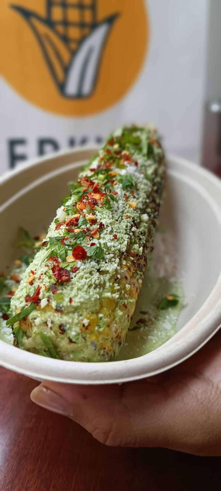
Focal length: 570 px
Q: Planning a pinch grasp: is the grilled corn cob narrower than the 1 inch finger gap? (yes/no)
A: no
Q: Could you tell me how long the green herb garnish at <20, 314> is in the real world (inches)? Just the number.
A: 0.6
Q: What is the depth value of the green herb garnish at <20, 314> (inches)? Just the number.
A: 9.8
